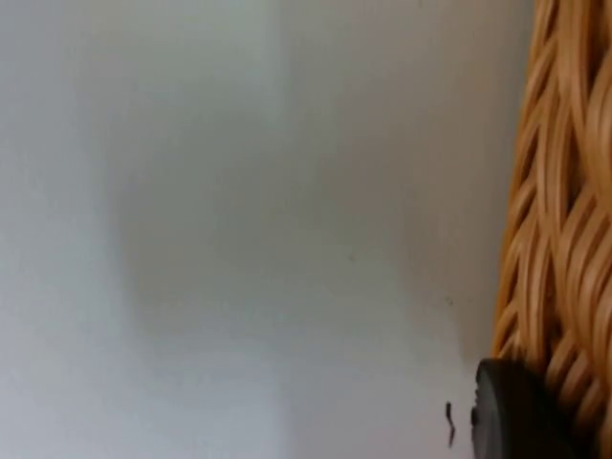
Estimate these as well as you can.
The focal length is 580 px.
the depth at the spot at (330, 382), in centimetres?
12.6 centimetres
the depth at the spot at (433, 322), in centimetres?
12.8 centimetres
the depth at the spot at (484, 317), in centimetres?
13.0 centimetres
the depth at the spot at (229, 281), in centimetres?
11.2 centimetres
